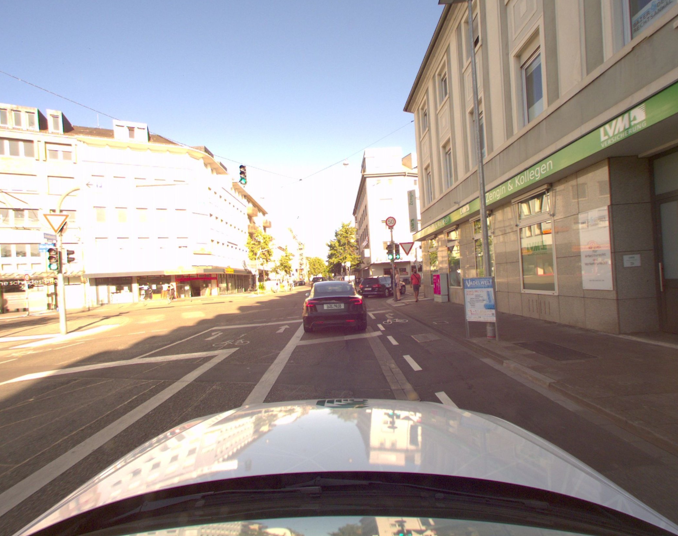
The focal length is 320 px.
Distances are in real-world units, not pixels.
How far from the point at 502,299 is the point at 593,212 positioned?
13.8ft

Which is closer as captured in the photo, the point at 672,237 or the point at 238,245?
the point at 672,237

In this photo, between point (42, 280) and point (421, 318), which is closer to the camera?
point (421, 318)

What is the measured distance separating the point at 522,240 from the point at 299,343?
21.8 ft

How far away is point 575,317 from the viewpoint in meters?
6.87

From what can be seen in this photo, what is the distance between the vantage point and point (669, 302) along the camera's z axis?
563 cm

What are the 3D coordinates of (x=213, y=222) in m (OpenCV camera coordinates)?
(-15.19, -5.34, 38.25)

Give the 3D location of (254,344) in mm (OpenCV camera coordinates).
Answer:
(-2058, 1841, 7568)

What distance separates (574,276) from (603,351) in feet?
8.17

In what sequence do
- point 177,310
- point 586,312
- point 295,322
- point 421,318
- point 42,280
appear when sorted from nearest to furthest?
point 586,312 < point 421,318 < point 295,322 < point 177,310 < point 42,280

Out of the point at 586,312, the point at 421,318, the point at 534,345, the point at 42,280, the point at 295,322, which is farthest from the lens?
the point at 42,280

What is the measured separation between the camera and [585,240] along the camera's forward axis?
6.49 m

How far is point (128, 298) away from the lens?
1259 inches

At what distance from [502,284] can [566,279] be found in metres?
2.73

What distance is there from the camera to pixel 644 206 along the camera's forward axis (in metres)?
5.92

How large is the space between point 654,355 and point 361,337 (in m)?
5.36

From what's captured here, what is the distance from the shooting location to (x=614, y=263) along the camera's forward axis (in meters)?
5.89

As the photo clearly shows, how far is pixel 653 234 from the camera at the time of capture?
5860 millimetres

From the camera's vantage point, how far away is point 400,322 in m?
9.82

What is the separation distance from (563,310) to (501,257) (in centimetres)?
289

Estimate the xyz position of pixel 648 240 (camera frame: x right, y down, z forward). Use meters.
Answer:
(5.71, -0.50, 5.89)

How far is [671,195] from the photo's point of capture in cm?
553

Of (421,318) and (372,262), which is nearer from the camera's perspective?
(421,318)
